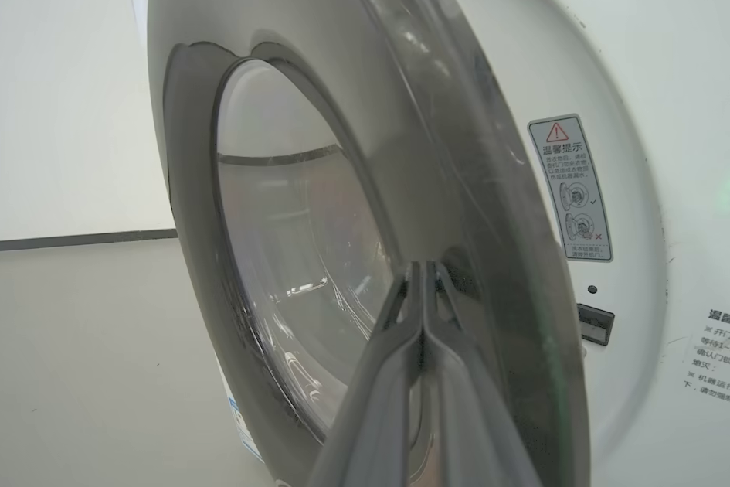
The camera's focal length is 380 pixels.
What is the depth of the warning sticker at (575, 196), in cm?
21.4
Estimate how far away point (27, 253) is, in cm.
143.0
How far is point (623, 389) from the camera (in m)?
0.226
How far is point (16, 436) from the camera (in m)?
0.678
